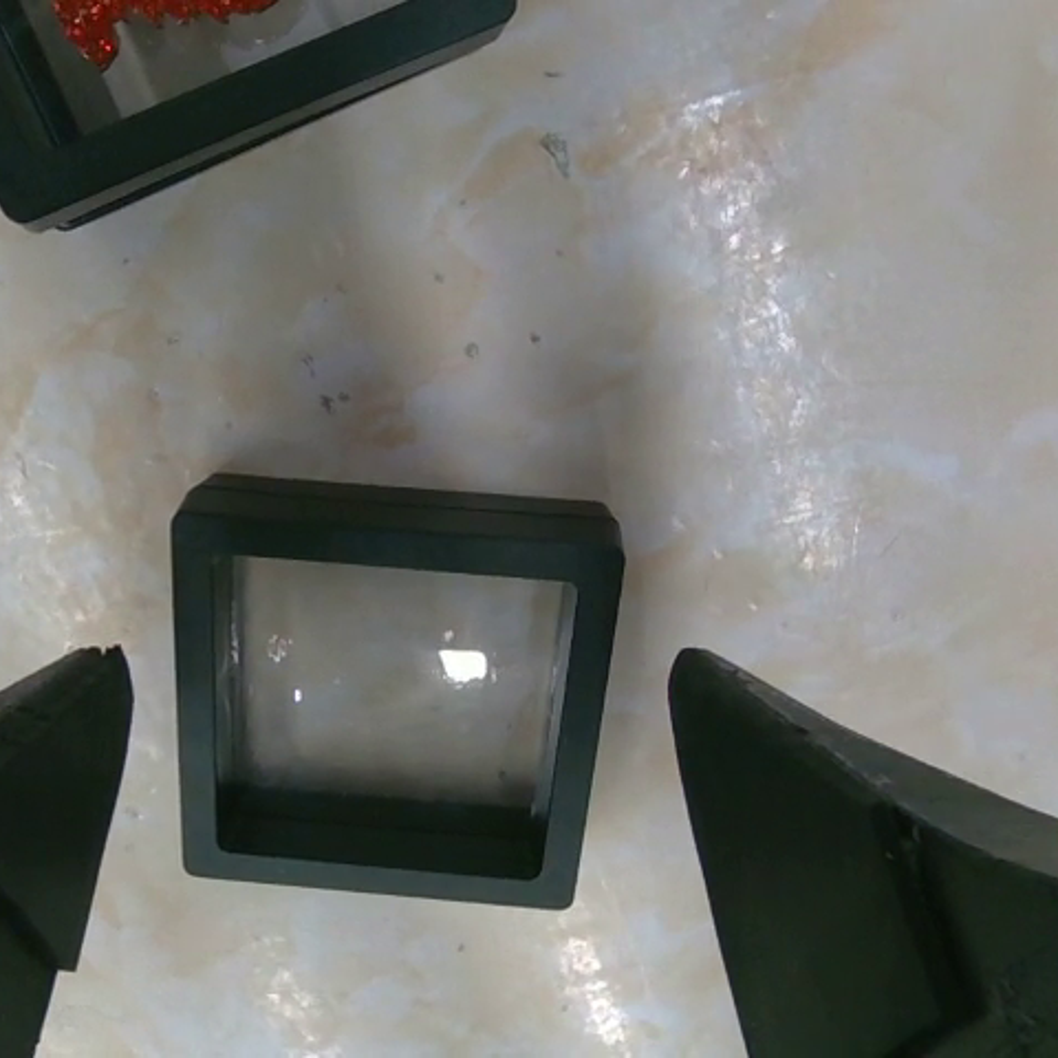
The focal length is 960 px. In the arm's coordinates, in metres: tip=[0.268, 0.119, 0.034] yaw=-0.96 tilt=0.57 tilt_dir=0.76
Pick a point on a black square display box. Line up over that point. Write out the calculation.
Black square display box: pixel (452, 825)
Going straight down, the gripper lands at: (404, 617)
Gap right in the image ≈ 0.009 m
Gap up in the image ≈ -0.039 m
Image right, in the arm's axes = (cos(yaw), sin(yaw)) = (cos(-0.96), sin(-0.96)) = (0.574, -0.819)
Image up, in the arm's axes = (-sin(yaw), cos(yaw)) = (0.819, 0.574)
Move = gap right · image right + gap up · image up = 0.009 · (0.574, -0.819) + (-0.039) · (0.819, 0.574) = (-0.027, -0.030) m
New position = tip + move = (0.268, 0.119) + (-0.027, -0.030) = (0.241, 0.089) m
Length of the move = √((-0.027)² + (-0.030)²) = 0.040 m
Already lined up (within 0.02 m)? 0.040 ≥ 0.02, so no
